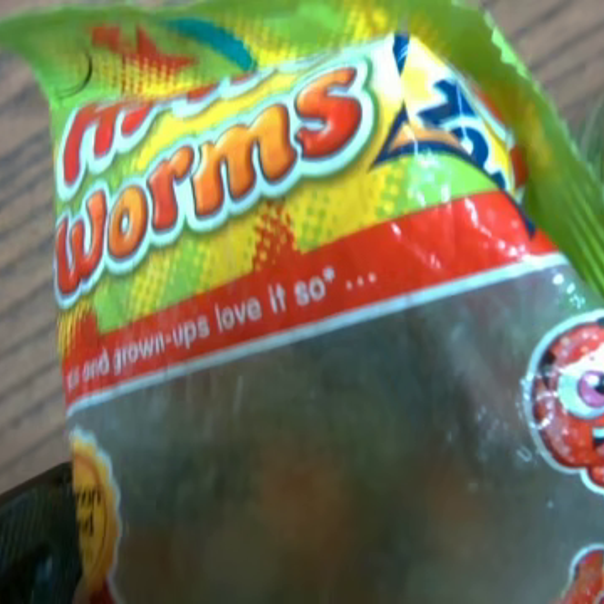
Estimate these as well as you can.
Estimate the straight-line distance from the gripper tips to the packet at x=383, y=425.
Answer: 4 cm
